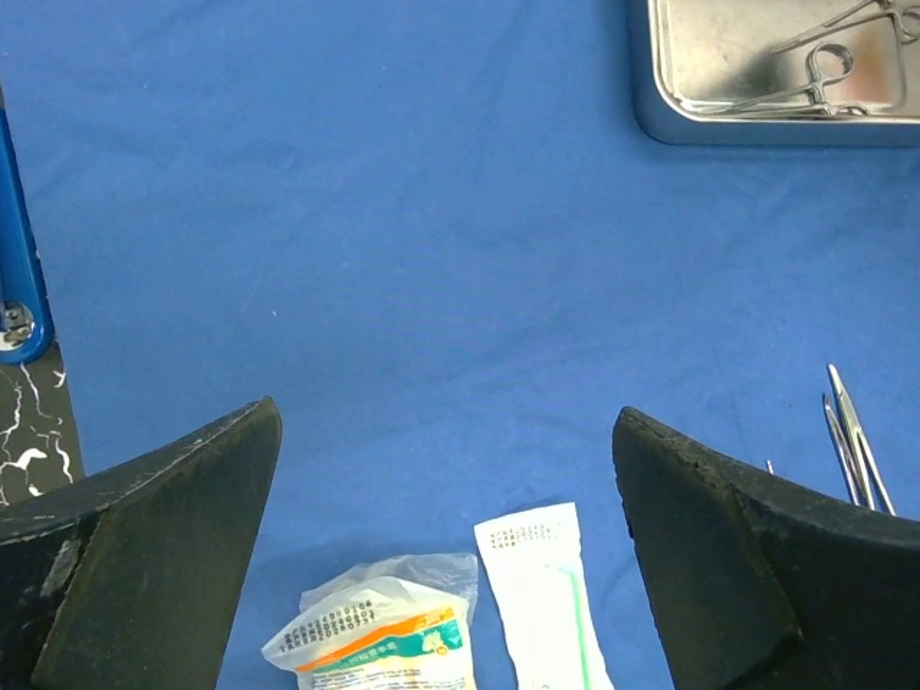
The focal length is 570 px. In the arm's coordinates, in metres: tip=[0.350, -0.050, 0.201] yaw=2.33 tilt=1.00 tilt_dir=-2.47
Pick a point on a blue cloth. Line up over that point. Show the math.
Blue cloth: pixel (400, 219)
Where the gripper would land: (409, 419)
Error right in the image ≈ -0.007 m
Error up in the image ≈ 0.121 m
Image right, in the arm's axes = (cos(yaw), sin(yaw)) = (cos(2.33), sin(2.33)) = (-0.688, 0.725)
Image up, in the arm's axes = (-sin(yaw), cos(yaw)) = (-0.725, -0.688)
Move = error right * image right + error up * image up = -0.007 * (-0.688, 0.725) + 0.121 * (-0.725, -0.688) = (-0.083, -0.088) m
Target = tip + move = (0.350, -0.050) + (-0.083, -0.088) = (0.267, -0.138) m
Distance to move = sqrt((-0.083)^2 + (-0.088)^2) = 0.121 m
Lined up before the move (within 0.02 m)? 0.121 >= 0.02, so no
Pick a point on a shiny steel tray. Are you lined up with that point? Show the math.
Shiny steel tray: pixel (726, 71)
Where the gripper would land: (409, 419)
Error right in the image ≈ 0.210 m
Error up in the image ≈ 0.233 m
Image right, in the arm's axes = (cos(yaw), sin(yaw)) = (cos(2.33), sin(2.33)) = (-0.688, 0.725)
Image up, in the arm's axes = (-sin(yaw), cos(yaw)) = (-0.725, -0.688)
Move = error right * image right + error up * image up = 0.210 * (-0.688, 0.725) + 0.233 * (-0.725, -0.688) = (-0.313, -0.008) m
Target = tip + move = (0.350, -0.050) + (-0.313, -0.008) = (0.037, -0.058) m
Distance to move = sqrt((-0.313)^2 + (-0.008)^2) = 0.313 m
Lined up (within 0.02 m)? 0.313 >= 0.02, so no
